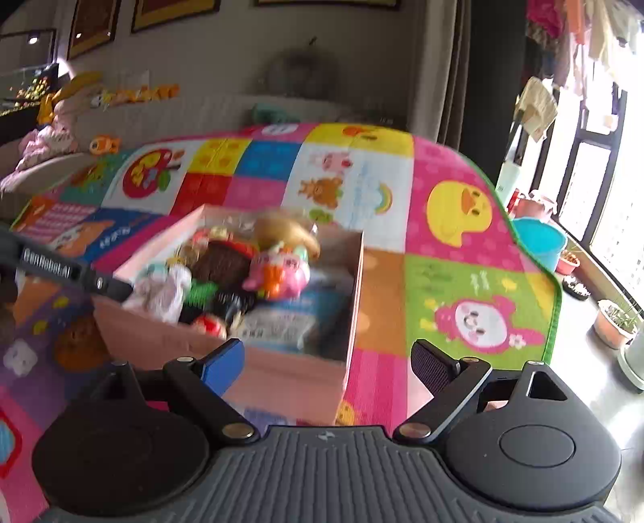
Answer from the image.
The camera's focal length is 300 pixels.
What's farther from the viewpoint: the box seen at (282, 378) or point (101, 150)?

Point (101, 150)

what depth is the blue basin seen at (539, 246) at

0.939 meters

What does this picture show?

A black gripper in front of an open pink box filled with toys and other small items, with a colourful cartoon-patterned mat behind it and a bright window on the right.

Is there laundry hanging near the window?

Yes, there is

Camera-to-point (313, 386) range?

0.173 meters

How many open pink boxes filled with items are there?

Just one

